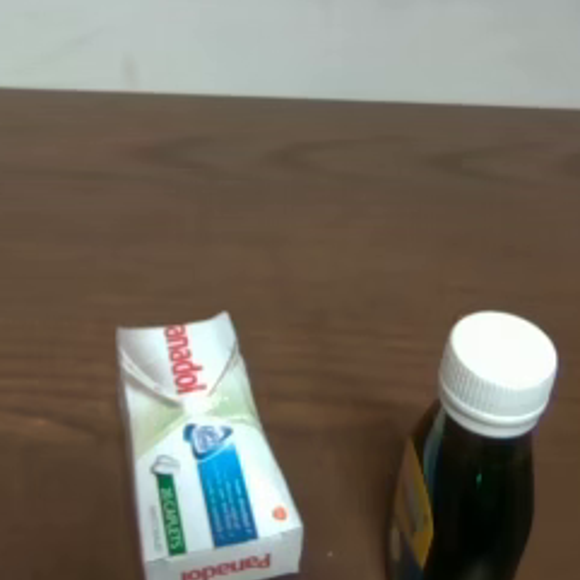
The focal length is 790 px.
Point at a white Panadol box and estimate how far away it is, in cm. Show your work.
Location: (220, 525)
Opposite edges: (132, 468), (267, 446)
Span in the image = sqrt((267 - 132)^2 + (468 - 446)^2) = 137 px
Actual span ≈ 4.7 cm
Depth = focal length * actual span / span in the image = 790 * 4.7 / 137 = 27.1 cm
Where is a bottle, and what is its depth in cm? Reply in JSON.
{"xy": [460, 516], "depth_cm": 22.0}
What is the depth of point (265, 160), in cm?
53.0
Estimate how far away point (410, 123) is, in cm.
59.8
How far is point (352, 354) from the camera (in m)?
0.370
